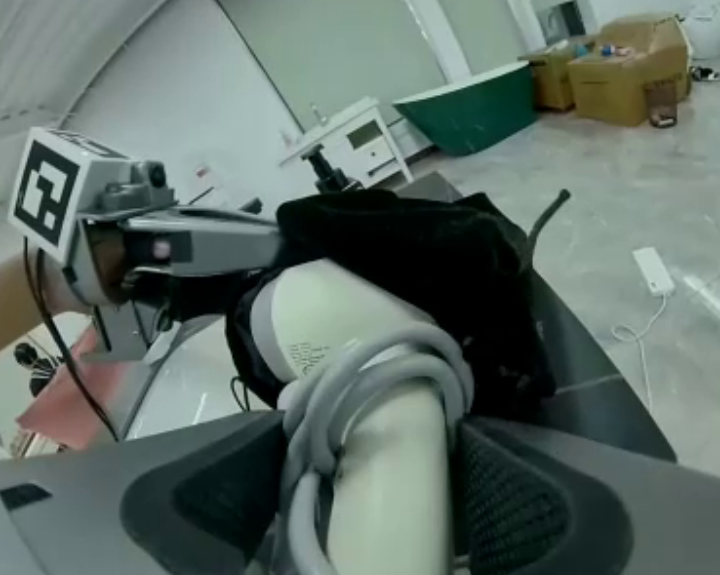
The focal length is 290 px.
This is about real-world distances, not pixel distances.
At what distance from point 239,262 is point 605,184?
1809 mm

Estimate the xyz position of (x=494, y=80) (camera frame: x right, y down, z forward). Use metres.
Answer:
(1.051, -1.614, 1.869)

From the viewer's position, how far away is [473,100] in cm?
197.1

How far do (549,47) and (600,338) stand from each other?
2580 mm

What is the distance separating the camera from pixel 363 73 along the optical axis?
2.441m

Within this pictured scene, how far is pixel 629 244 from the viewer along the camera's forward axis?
0.950 metres

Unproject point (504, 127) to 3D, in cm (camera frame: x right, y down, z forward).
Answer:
(122.2, -134.9, 213.4)

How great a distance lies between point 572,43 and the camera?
1611 mm

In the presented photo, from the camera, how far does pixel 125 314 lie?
0.173 metres

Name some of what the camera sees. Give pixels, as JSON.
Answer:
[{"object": "grey cord", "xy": [395, 359]}, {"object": "bag", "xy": [428, 252]}]

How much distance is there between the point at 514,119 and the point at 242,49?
256.8cm

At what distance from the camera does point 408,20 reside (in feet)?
7.039

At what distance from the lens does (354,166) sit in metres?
2.438

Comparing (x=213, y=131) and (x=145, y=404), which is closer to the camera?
(x=145, y=404)

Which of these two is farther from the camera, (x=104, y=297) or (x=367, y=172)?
(x=367, y=172)

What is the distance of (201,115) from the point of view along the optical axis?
98.63 inches

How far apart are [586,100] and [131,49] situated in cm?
417.1
